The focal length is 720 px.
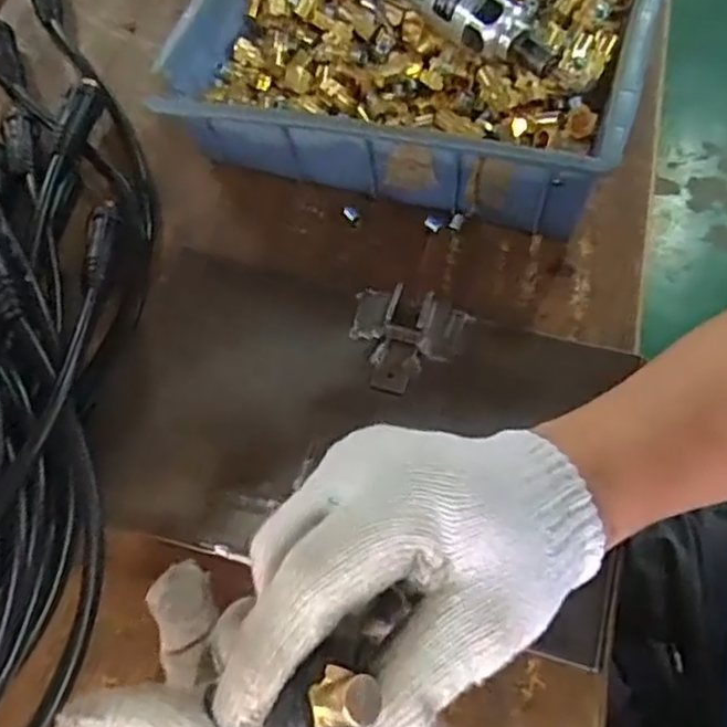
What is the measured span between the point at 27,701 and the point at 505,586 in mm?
275

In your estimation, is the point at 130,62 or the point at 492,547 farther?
the point at 130,62

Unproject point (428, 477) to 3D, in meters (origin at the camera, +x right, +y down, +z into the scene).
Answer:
(0.021, 0.037, 0.238)

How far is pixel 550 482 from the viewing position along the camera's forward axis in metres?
0.27

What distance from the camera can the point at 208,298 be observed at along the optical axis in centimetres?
44.5

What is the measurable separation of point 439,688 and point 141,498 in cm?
22.3

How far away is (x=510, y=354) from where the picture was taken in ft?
1.39

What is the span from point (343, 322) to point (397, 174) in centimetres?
10.6

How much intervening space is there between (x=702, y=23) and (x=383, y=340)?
1.40 meters

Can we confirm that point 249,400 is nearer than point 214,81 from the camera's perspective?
Yes

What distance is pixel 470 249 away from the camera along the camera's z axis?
47.4cm

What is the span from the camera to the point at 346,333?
0.44m

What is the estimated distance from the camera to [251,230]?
0.49m

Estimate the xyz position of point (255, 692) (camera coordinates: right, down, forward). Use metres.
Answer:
(-0.031, 0.093, 0.212)

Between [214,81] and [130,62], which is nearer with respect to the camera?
[214,81]

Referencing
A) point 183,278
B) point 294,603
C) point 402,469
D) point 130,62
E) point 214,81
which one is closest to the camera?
point 294,603

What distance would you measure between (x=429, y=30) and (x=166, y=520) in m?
0.35

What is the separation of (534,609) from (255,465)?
199mm

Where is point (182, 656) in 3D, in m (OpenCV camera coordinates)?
(-0.074, 0.119, 0.302)

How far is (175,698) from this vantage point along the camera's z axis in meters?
0.26

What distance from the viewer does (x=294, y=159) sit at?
48.5 cm

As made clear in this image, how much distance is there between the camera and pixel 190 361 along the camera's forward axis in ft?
1.39

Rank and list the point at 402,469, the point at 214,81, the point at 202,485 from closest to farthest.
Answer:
the point at 402,469, the point at 202,485, the point at 214,81
